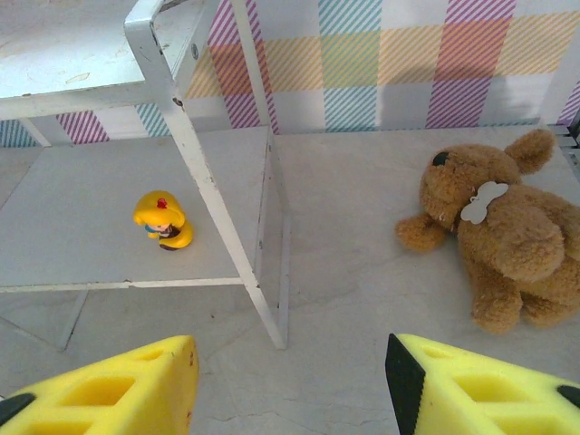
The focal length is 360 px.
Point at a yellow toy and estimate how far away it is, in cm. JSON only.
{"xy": [158, 212], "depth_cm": 27.8}
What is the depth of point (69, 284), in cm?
30.7
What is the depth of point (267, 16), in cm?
51.3
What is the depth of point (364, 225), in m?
0.503
